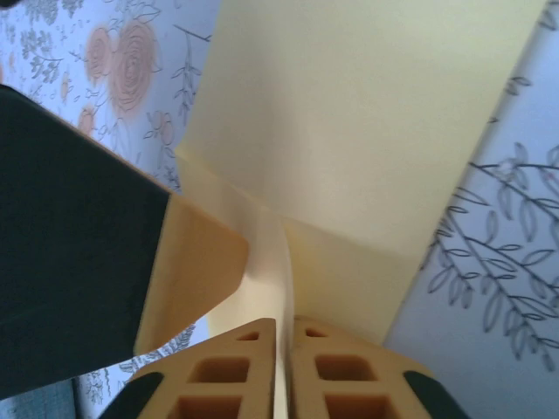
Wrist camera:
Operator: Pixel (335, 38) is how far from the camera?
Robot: Roughly 90 millimeters.
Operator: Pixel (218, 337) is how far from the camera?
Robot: Roughly 79 millimeters.
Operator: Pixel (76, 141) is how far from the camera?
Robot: Roughly 64 millimeters.
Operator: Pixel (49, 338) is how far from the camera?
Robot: Roughly 65 millimeters.
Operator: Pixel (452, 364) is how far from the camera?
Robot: Roughly 71 millimeters.
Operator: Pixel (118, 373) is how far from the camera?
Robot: Roughly 169 millimeters.
